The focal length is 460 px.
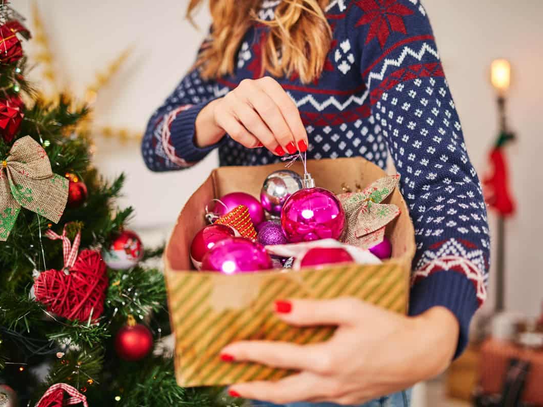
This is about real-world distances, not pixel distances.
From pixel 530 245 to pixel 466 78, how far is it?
0.85m

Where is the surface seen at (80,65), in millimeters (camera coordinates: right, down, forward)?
(-673, -485, 1624)

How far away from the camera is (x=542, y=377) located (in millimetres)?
1735

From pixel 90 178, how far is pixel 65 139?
0.08 metres

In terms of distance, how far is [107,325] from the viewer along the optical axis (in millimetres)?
623

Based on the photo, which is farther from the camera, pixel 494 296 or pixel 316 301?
pixel 494 296

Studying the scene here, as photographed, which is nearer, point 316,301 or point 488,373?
point 316,301

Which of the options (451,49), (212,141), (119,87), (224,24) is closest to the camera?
(212,141)

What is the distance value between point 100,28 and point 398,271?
1588 millimetres

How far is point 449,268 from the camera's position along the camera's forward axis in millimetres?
410

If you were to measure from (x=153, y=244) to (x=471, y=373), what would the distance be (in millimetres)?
1523

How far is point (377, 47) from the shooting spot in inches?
23.9

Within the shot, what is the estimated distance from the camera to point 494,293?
2.19 m

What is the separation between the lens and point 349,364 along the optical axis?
313 mm

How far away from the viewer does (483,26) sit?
2015mm

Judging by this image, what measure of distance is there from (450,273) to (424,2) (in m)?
1.94

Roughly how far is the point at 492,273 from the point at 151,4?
198 centimetres

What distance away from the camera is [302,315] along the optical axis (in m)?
0.32

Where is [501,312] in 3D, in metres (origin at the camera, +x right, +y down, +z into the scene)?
(1.04, 0.49, 2.07)

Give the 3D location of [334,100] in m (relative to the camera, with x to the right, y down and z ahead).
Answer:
(0.10, -0.16, 0.71)

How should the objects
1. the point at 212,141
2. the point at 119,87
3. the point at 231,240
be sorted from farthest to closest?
the point at 119,87
the point at 212,141
the point at 231,240

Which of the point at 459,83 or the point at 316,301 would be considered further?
the point at 459,83

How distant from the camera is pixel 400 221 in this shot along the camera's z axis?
45cm
